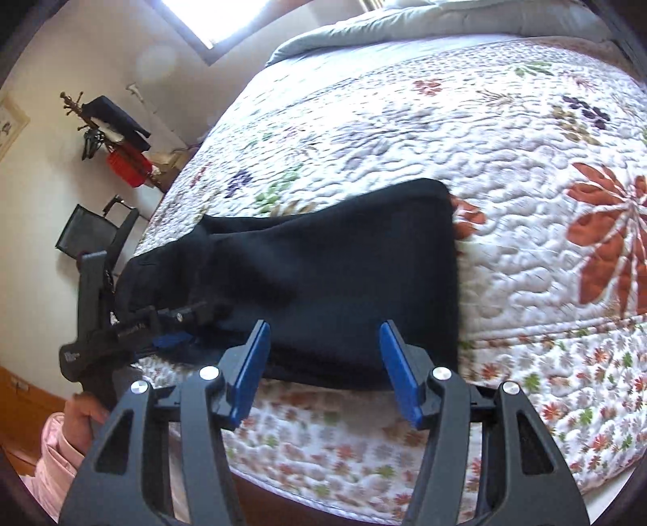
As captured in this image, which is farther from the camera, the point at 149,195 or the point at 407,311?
the point at 149,195

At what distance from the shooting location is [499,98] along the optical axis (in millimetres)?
223

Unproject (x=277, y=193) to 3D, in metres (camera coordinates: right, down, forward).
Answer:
(-0.069, -0.105, 0.344)

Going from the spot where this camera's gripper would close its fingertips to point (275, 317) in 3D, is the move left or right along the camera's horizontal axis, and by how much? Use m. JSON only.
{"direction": "left", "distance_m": 0.043}

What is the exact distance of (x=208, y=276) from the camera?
0.276 meters

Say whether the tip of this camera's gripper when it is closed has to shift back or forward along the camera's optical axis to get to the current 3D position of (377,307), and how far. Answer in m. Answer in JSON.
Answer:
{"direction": "forward", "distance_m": 0.031}

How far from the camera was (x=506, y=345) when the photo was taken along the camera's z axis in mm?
135

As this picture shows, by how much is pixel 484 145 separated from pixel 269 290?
267 millimetres

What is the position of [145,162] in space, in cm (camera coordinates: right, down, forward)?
(-157.4, -90.1, 161.2)

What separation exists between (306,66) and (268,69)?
0.435m

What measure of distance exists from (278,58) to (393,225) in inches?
60.65

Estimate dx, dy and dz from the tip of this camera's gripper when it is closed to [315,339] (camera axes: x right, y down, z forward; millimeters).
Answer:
(-8, 17, 47)

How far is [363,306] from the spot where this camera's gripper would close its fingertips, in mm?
46

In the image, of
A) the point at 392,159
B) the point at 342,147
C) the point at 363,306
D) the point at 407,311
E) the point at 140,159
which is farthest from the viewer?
the point at 140,159

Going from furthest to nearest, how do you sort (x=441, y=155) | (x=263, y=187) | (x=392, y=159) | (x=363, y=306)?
(x=263, y=187), (x=392, y=159), (x=441, y=155), (x=363, y=306)

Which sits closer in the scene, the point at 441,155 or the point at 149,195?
the point at 441,155

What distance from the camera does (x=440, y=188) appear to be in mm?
165

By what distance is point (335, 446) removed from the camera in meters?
0.153

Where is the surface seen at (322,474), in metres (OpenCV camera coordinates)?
(-0.002, 0.163, 0.144)

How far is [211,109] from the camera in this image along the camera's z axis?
1891mm

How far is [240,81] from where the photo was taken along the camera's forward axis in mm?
1643

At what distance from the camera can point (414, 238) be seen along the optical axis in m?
0.157

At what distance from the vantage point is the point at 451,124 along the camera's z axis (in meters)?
0.240

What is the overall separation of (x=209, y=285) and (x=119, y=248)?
5.532 ft

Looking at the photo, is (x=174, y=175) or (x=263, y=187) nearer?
(x=263, y=187)

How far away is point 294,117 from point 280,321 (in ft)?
1.657

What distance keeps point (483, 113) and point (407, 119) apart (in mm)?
108
